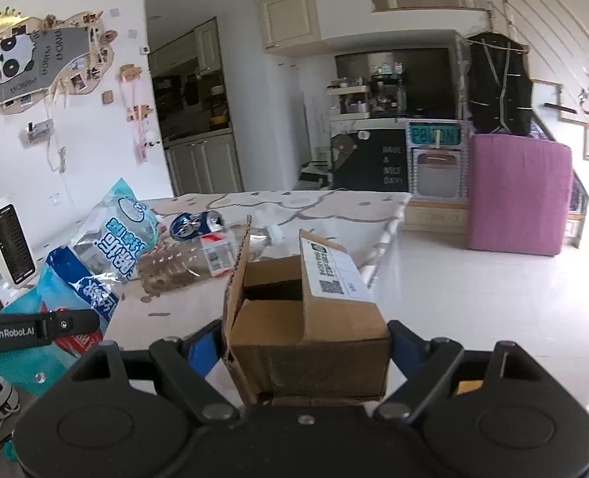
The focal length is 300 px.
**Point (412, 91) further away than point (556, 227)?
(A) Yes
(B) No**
A

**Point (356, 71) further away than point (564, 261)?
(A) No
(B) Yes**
B

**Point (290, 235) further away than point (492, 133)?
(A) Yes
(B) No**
B

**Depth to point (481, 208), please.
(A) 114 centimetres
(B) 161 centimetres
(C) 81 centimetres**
B

